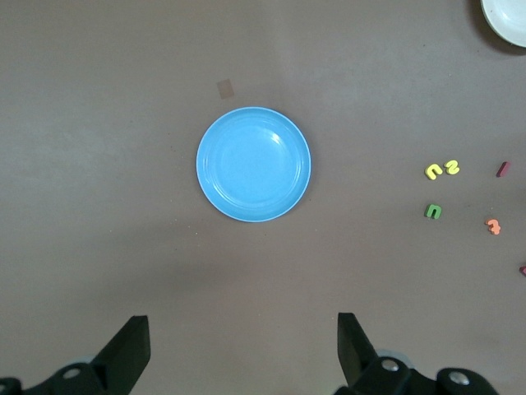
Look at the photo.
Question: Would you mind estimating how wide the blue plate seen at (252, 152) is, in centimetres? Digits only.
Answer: 19.6

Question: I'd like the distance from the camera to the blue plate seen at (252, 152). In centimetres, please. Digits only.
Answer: 56.1

